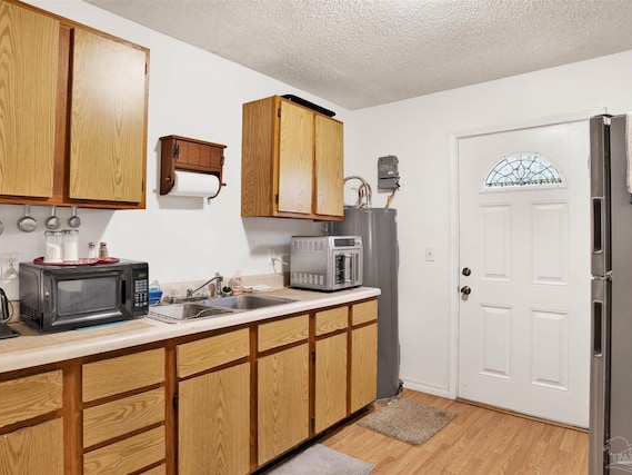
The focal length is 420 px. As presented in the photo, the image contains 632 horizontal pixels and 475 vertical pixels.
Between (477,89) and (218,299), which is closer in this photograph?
(218,299)

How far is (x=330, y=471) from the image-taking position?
231 centimetres

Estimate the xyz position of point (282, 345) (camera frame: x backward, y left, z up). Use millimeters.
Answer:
(-2329, 187, -604)

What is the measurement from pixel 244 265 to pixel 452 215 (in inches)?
67.3

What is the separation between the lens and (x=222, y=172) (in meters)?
2.72

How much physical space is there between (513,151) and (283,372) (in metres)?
2.31

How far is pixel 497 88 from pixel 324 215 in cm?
163

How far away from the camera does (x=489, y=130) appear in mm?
3224

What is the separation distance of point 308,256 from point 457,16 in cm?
173

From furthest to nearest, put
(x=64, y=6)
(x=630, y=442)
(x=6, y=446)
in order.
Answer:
(x=64, y=6), (x=630, y=442), (x=6, y=446)

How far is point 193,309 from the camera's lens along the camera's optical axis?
2.39m

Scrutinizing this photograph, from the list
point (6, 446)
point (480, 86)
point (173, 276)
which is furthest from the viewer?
point (480, 86)

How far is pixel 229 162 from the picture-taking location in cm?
284

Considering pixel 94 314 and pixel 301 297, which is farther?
pixel 301 297

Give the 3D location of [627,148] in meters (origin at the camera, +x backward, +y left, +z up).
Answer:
(-1.58, -1.17, 0.33)

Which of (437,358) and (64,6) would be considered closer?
(64,6)

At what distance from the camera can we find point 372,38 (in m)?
2.51

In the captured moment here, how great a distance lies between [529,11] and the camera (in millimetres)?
2211

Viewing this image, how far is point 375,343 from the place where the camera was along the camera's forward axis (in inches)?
123

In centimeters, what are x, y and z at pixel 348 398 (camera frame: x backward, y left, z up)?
(-283, -22, -109)

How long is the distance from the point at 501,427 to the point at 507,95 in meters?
2.40

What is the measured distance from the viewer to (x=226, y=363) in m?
2.02

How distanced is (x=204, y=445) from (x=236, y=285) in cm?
107
